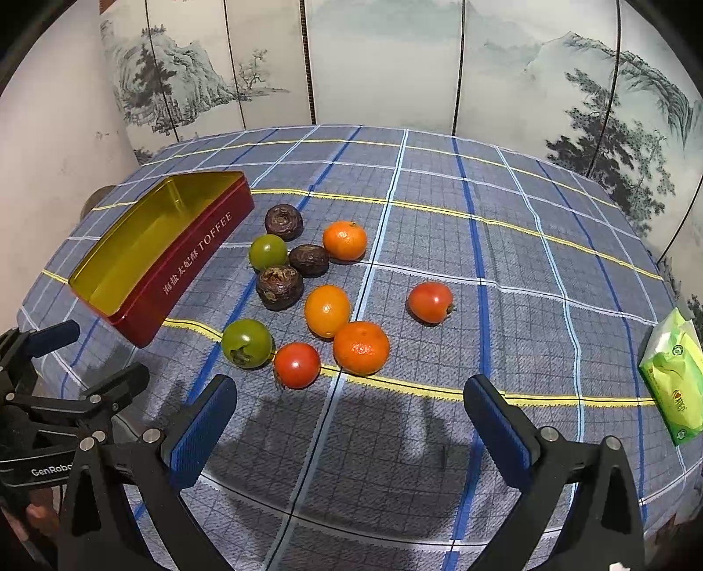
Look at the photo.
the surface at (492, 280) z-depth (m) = 0.234
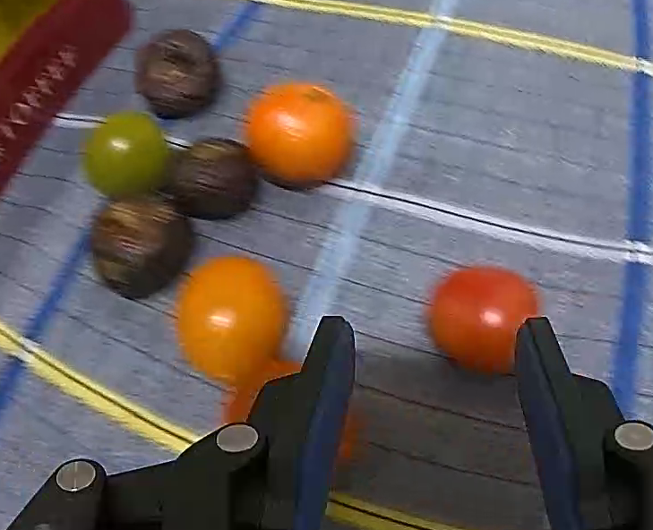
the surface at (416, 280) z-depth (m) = 0.187
